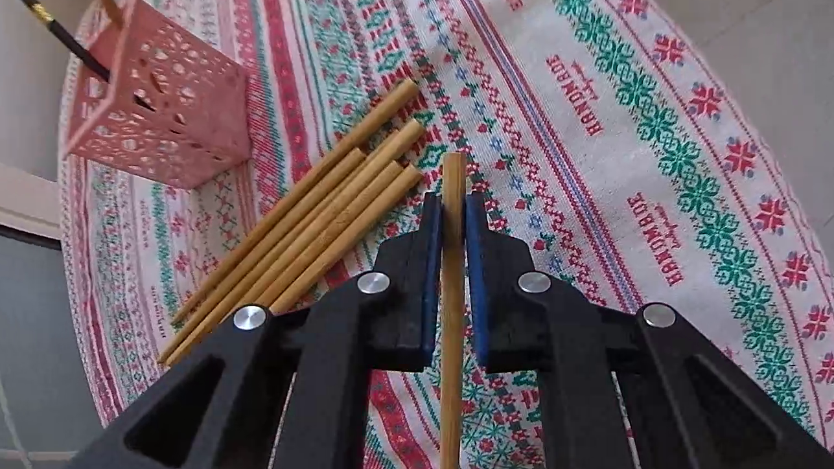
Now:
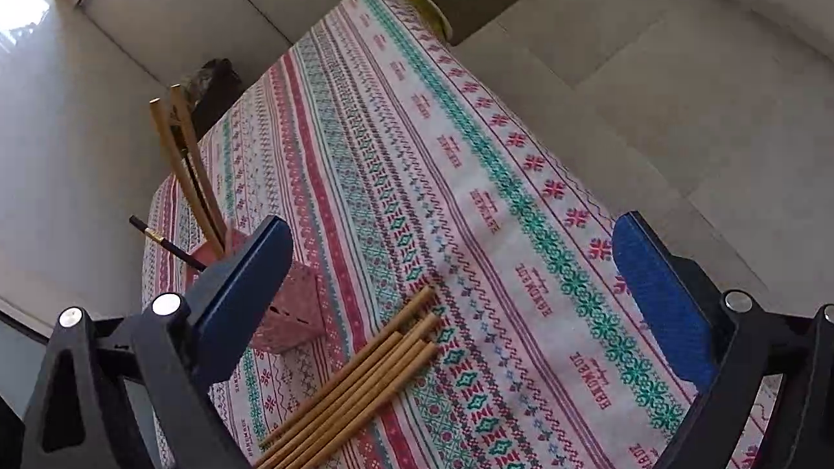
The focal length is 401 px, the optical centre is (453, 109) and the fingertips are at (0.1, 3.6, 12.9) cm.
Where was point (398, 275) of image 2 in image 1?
[365, 66]
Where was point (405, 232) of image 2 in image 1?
[379, 9]
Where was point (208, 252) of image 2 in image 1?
[108, 40]
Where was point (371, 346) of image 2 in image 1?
[318, 171]
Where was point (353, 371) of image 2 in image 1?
[291, 211]
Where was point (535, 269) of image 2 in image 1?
[577, 63]
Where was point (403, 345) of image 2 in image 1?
[366, 170]
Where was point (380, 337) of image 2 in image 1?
[331, 157]
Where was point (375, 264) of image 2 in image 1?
[331, 53]
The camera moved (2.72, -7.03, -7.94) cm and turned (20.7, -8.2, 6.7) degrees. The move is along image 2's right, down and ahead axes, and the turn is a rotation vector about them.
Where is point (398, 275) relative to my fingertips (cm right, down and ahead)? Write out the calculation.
In image 1: (365, 66)
Lens distortion: too large to triangulate
Depth by eye ~ 28.5 cm
Right of the camera ~ -4.2 cm
Down from the camera ~ 12.7 cm
Offset = (right, down, depth) - fingertips = (-4.2, 12.7, 28.5) - (0.1, 3.6, 12.9) = (-4.3, 9.1, 15.6) cm
Would closing now pinch that exact spot? no
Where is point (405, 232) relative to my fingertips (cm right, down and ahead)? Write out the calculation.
In image 1: (379, 9)
Lens distortion: too large to triangulate
Depth by eye ~ 31.1 cm
Right of the camera ~ -3.8 cm
Down from the camera ~ 10.0 cm
Offset = (right, down, depth) - fingertips = (-3.8, 10.0, 31.1) - (0.1, 3.6, 12.9) = (-3.9, 6.4, 18.2) cm
Would closing now pinch that exact spot? no
